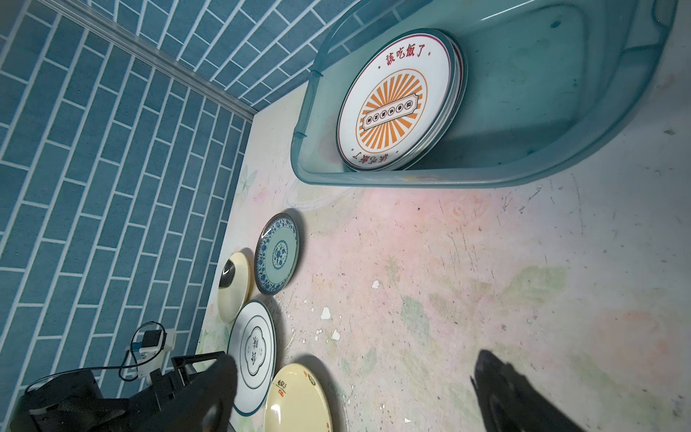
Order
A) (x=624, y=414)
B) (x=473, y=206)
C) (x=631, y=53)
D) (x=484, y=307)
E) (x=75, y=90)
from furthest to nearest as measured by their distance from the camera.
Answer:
(x=75, y=90), (x=473, y=206), (x=484, y=307), (x=624, y=414), (x=631, y=53)

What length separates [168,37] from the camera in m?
0.57

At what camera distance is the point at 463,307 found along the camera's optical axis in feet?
0.80

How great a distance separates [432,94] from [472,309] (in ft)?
0.74

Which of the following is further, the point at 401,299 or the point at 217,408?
the point at 401,299

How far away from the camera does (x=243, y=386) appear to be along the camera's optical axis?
470mm

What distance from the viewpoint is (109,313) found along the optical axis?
0.58 meters

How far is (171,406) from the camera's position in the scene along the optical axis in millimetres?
70

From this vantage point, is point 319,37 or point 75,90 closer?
point 319,37

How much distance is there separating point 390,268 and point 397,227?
0.164 feet

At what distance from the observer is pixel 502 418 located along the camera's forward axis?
79mm

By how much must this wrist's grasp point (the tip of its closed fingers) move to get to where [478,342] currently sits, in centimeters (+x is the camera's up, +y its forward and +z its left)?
(-5.4, 13.4, -12.2)

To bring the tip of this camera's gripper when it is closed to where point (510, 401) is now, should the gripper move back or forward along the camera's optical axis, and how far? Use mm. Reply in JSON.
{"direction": "back", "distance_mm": 22}

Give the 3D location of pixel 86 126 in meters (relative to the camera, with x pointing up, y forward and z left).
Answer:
(0.205, 0.553, 0.595)

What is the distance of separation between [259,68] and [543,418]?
742mm

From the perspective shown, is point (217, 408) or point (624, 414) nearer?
point (217, 408)

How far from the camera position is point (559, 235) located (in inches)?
8.19

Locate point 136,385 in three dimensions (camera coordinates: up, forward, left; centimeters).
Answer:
(-38.7, 62.3, 54.3)

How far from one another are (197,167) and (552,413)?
83.9 centimetres

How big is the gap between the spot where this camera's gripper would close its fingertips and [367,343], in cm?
23.3

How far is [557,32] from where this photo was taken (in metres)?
0.24

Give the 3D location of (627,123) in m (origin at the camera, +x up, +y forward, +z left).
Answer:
(0.055, 0.143, -0.165)

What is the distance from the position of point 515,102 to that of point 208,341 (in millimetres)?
761

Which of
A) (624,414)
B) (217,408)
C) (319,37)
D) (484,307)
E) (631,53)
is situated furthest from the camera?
(319,37)

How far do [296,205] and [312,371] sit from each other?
0.28 meters

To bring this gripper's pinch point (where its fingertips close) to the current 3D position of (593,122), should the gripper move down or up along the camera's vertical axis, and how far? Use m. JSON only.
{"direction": "up", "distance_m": 0.107}

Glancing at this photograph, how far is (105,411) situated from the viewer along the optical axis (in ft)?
1.06
